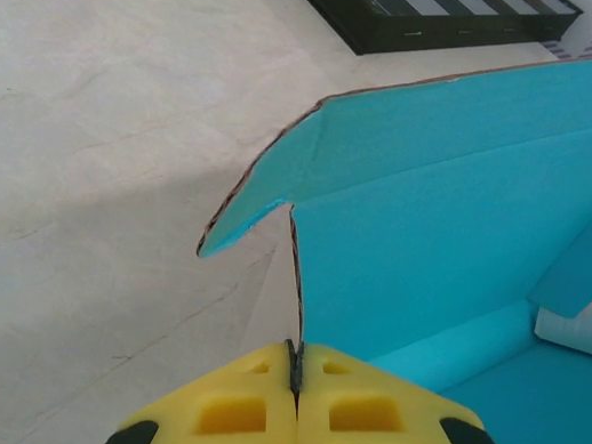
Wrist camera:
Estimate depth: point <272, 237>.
25.4 cm
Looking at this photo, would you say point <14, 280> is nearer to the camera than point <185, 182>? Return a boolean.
true
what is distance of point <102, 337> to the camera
19.6 cm
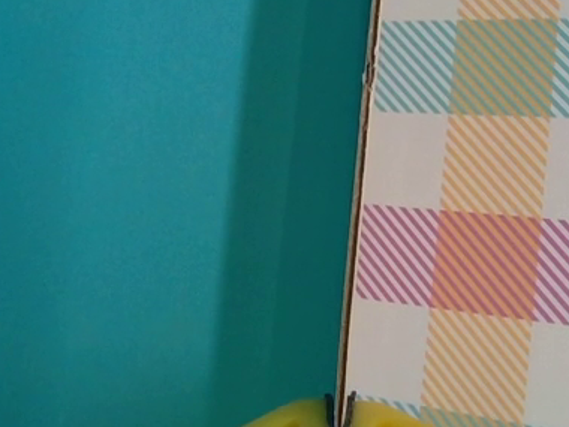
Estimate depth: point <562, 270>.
47.8 cm
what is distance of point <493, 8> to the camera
51.6 cm
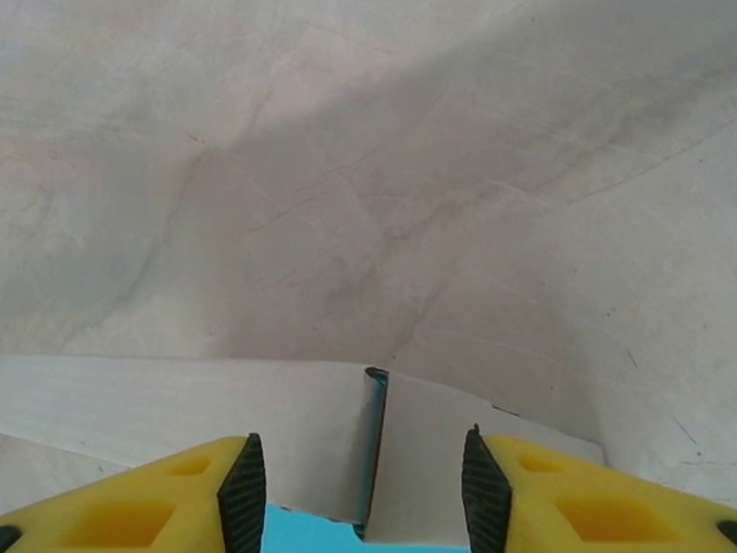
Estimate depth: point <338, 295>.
26.5 cm
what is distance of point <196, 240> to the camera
33.1 cm
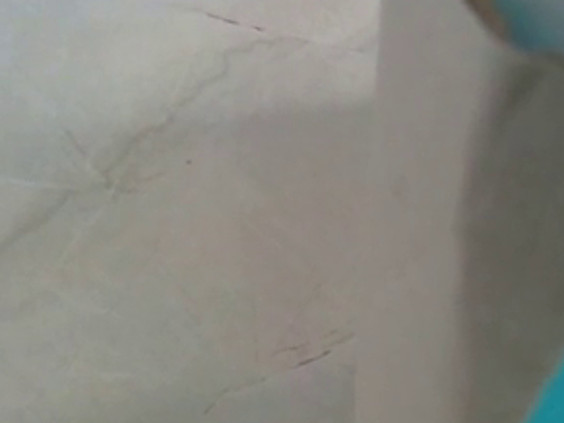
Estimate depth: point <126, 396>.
16.9 cm
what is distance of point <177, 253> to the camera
19.2 cm
